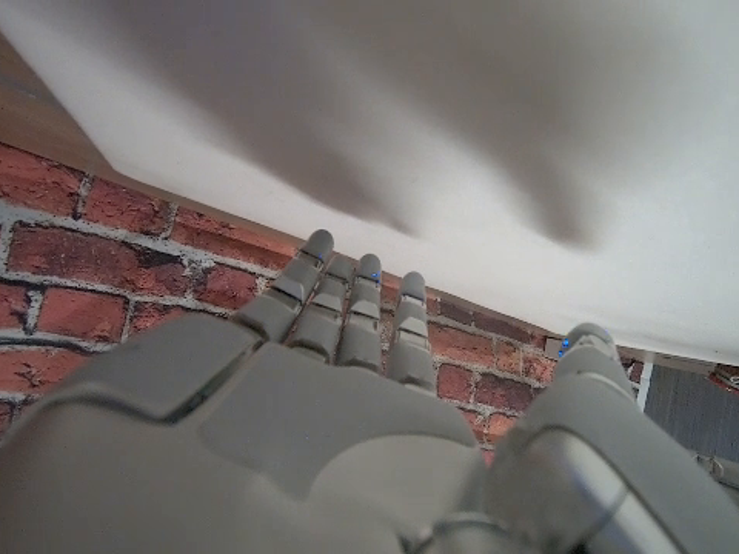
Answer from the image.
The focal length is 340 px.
[request] I want the depth gap: how far behind the surface at 30,45 is the surface at 274,173? Measure in cm. Answer in a sentence.
[reply] Measured from the camera, the surface at 274,173 sits behind the surface at 30,45 by 5.9cm.
[request] Is the separation between the surface at 502,353 and the camera under 40cm?
[reply] no
[request] depth check: the surface at 541,196 vs the surface at 479,385, which is farther
Answer in a sentence.
[reply] Comparing how far the surface at 541,196 and the surface at 479,385 are from the camera, the farther is the surface at 479,385.
[request] Say the depth of the surface at 167,265. Measure in cm. Answer in a sentence.
[reply] The surface at 167,265 lies at roughly 51.6cm from the camera.
[request] Tell me if the surface at 59,376 is beyond 24cm from the camera.
[reply] yes
[request] Length of the straight line joining the surface at 30,45 and the surface at 59,376? Measure in cm. Answer in a sentence.
[reply] The actual distance between the surface at 30,45 and the surface at 59,376 is close to 49.5cm.
